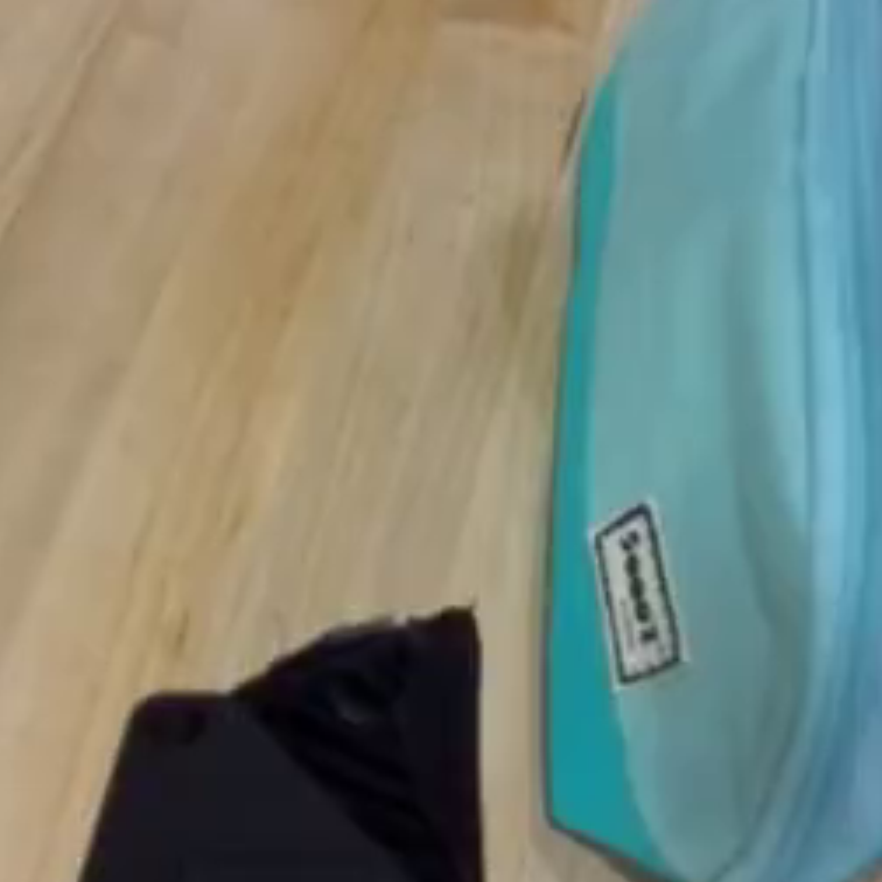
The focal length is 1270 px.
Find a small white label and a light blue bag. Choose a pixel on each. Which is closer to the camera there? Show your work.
Small white label: at (624, 540), depth ≈ 23.9 cm
Light blue bag: at (750, 477), depth ≈ 20.5 cm
Depths: 20.5 < 23.9
Answer: light blue bag
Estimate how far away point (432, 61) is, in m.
0.360
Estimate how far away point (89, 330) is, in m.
0.320
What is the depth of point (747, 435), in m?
0.207
